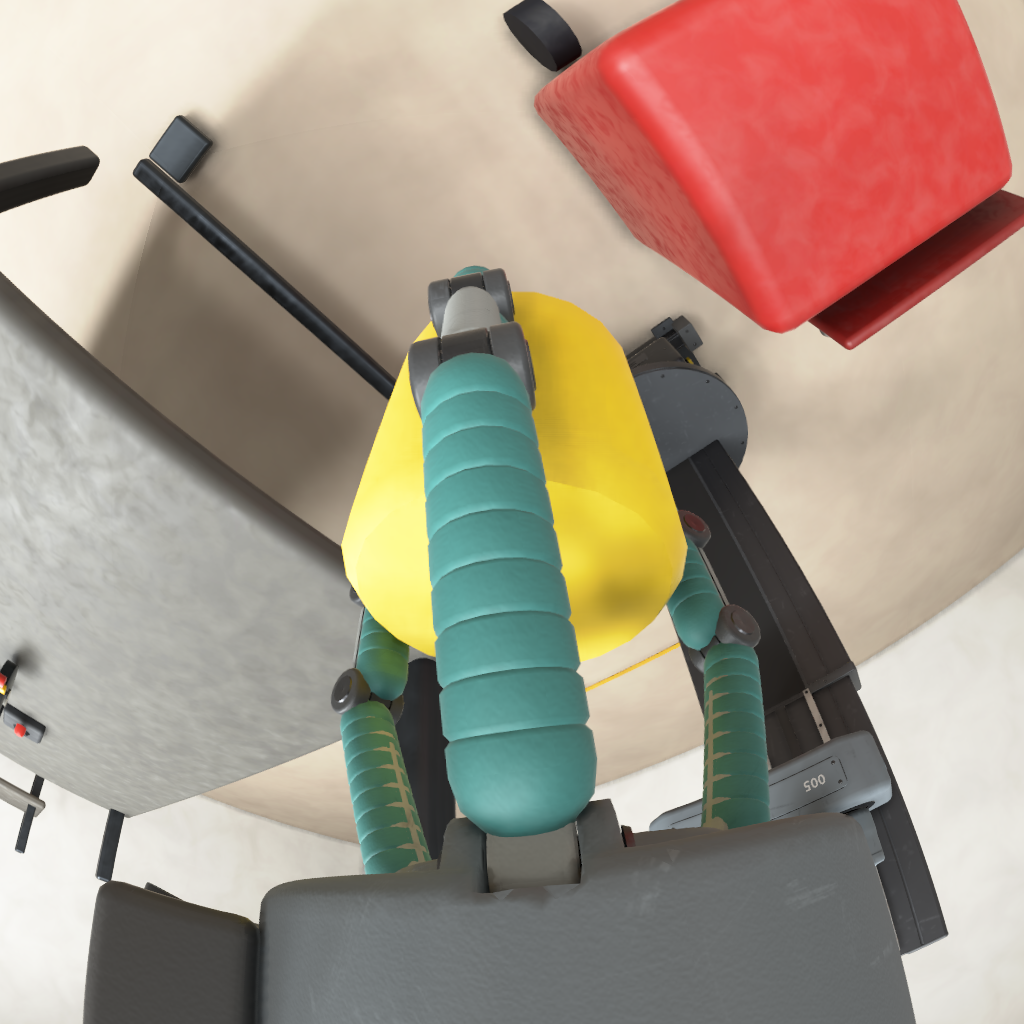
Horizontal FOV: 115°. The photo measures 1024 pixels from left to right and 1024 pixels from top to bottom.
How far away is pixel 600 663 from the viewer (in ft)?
6.94

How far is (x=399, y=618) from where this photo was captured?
0.14m

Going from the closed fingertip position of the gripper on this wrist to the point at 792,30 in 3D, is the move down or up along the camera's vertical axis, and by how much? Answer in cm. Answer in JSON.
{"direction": "up", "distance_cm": 47.4}

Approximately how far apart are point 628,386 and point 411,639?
97 millimetres

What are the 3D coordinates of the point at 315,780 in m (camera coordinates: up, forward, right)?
(-1.808, 2.932, -1.323)

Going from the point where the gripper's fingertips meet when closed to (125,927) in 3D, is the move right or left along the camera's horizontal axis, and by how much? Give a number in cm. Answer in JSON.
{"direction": "left", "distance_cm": 4.4}

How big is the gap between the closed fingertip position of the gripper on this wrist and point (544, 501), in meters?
0.12

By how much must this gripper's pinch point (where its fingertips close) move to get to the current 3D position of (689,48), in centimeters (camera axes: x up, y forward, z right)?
(42.6, 15.2, 17.3)

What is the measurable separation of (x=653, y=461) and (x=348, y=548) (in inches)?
3.02

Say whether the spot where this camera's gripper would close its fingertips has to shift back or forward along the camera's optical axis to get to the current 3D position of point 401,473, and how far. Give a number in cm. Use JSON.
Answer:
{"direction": "back", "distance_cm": 7.0}

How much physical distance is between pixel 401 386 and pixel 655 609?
0.10 meters

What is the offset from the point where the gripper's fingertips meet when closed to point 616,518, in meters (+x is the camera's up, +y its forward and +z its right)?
(-0.024, -0.068, 0.024)

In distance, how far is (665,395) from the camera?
3.309 feet

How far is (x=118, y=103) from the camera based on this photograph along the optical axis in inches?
24.88

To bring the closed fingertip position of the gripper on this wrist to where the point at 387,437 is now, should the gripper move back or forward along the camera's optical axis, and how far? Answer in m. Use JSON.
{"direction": "back", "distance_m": 0.053}

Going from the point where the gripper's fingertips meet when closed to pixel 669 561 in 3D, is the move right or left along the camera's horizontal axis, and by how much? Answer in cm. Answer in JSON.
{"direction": "right", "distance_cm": 3.9}

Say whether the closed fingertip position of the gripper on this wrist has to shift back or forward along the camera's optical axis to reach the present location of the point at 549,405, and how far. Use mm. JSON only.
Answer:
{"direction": "back", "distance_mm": 65}

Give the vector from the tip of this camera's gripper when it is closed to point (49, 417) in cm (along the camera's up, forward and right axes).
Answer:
(6.5, 15.6, -42.9)

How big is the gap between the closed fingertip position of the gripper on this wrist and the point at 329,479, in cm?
131.5

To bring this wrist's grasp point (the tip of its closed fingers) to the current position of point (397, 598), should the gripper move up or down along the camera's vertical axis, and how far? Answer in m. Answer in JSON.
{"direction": "down", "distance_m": 0.045}
